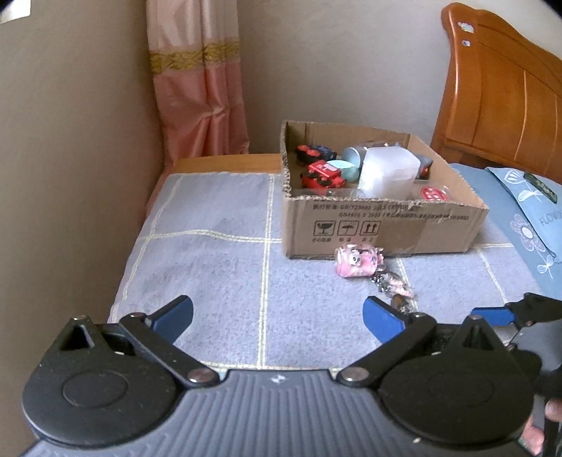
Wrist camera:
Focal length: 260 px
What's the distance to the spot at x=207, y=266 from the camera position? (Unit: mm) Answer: 265 millimeters
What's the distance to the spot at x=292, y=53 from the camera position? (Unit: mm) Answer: 737 millimeters
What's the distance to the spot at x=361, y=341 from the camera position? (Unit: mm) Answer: 211 millimeters
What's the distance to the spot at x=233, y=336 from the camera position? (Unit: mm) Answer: 212 millimeters
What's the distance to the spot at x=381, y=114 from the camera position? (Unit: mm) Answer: 854 millimeters
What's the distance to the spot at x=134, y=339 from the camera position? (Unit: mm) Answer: 71 millimeters
